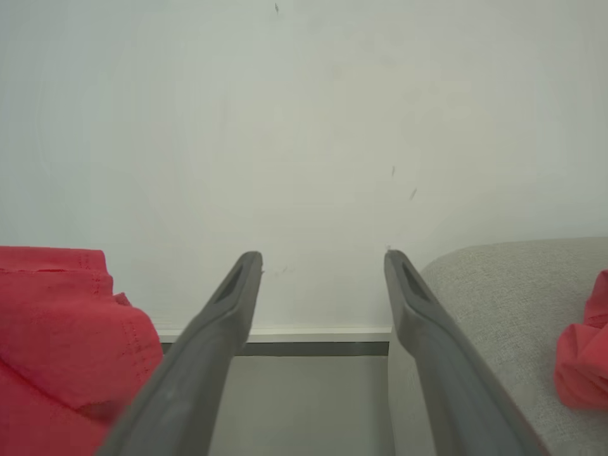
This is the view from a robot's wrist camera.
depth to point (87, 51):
43.6 cm
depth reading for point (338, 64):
39.8 cm
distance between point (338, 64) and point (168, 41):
21.5 cm
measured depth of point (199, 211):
50.6 cm
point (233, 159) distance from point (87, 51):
22.7 cm
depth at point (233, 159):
46.6 cm
